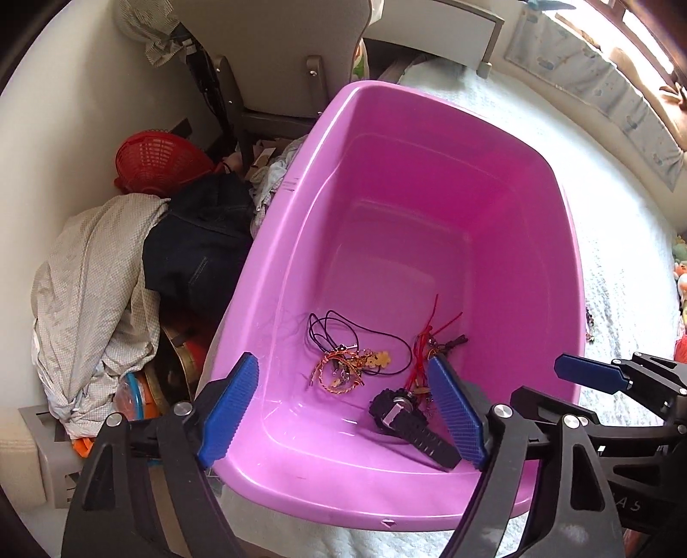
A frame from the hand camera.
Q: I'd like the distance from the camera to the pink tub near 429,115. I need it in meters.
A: Approx. 0.223 meters
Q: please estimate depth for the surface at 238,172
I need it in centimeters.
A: Approx. 81.2 centimeters
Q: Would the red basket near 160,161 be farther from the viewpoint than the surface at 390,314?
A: Yes
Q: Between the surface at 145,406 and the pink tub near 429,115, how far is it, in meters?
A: Approx. 0.804 meters
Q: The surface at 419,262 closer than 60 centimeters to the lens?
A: Yes
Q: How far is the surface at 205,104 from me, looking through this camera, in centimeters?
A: Approx. 83.8 centimeters
